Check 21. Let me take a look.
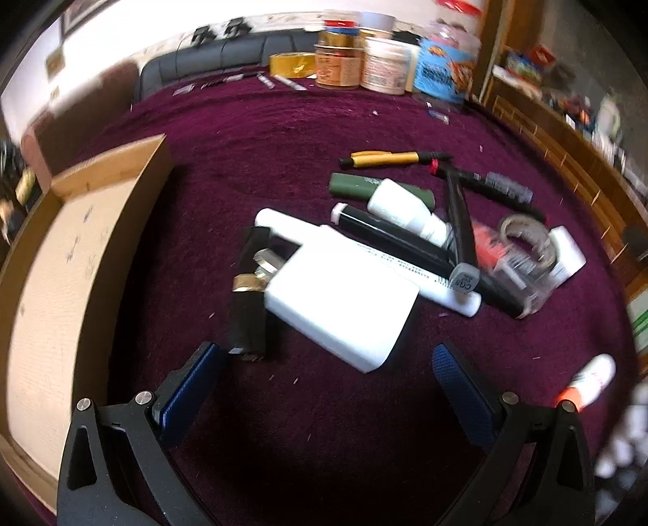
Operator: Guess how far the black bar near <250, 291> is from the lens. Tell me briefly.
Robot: Looks like 11.2 centimetres.
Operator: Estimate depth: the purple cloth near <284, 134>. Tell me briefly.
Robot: Looks like 22.6 centimetres.
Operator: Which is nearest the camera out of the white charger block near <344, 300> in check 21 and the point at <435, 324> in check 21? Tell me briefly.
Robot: Pretty sure it's the white charger block near <344, 300> in check 21.
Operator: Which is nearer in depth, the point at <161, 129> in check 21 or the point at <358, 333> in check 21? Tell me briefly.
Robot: It looks like the point at <358, 333> in check 21 is nearer.
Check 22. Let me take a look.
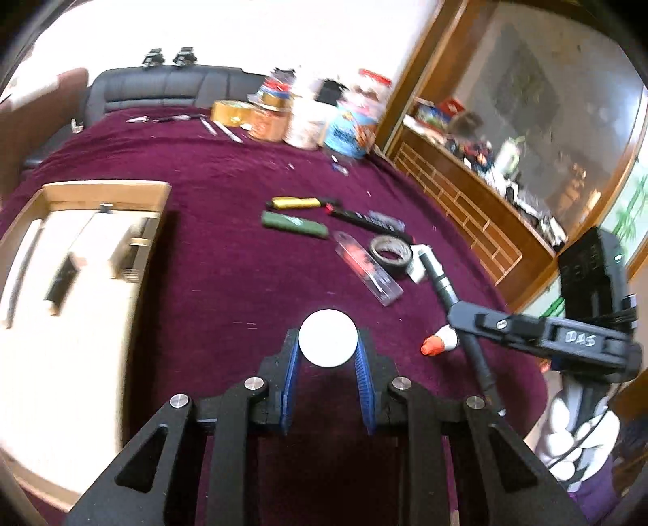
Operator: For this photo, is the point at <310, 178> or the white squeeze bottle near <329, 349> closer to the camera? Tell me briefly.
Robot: The white squeeze bottle near <329, 349> is nearer the lens.
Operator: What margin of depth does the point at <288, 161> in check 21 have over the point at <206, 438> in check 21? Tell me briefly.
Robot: Just about 11.0 centimetres.
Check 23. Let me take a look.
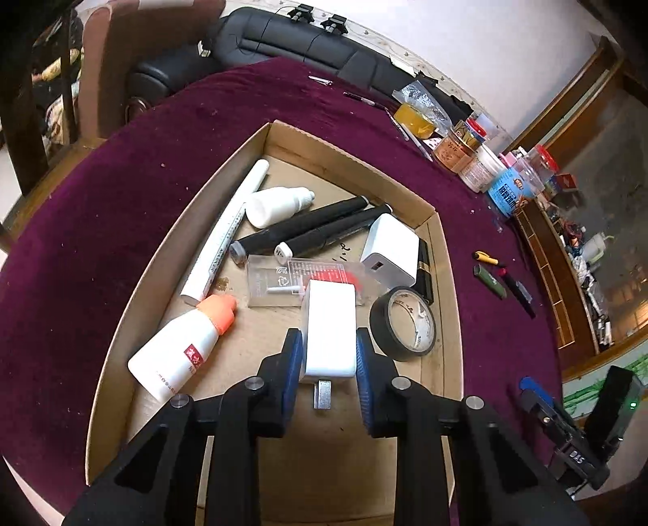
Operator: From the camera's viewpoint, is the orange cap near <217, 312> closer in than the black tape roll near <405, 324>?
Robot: Yes
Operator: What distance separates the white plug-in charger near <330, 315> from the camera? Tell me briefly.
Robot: I'd say 11.0 centimetres.
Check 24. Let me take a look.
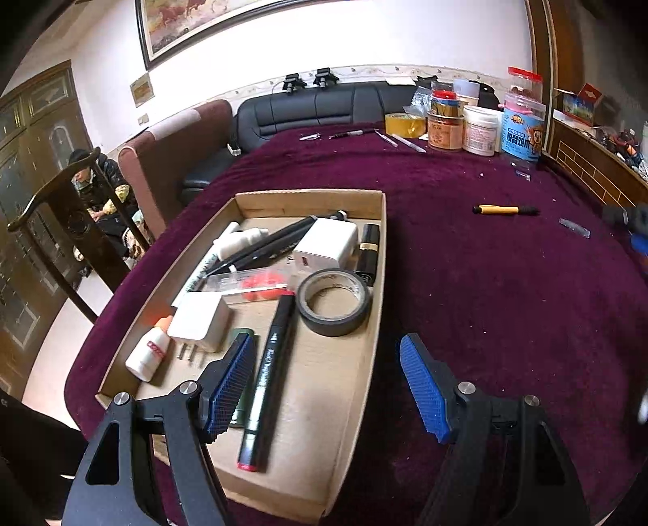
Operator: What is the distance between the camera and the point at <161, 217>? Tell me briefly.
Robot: Approximately 110.5 centimetres.
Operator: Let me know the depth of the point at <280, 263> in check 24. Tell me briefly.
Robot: Close to 25.2 centimetres.
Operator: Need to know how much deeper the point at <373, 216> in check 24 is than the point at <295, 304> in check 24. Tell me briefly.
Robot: About 7.9 centimetres.
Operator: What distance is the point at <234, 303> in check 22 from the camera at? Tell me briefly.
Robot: 19.8 centimetres.
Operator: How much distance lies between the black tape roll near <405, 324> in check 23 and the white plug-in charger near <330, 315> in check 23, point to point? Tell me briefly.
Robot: Just about 10.4 centimetres.
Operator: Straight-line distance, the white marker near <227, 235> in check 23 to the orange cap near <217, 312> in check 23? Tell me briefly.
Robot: Roughly 5.4 centimetres.
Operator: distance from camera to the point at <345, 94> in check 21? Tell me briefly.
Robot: I'd say 30.7 centimetres.
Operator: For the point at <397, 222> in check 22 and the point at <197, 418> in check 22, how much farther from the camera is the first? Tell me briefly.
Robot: That's about 32.7 centimetres.
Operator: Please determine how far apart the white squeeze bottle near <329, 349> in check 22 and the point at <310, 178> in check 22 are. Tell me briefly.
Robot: Roughly 36.4 centimetres in a straight line.
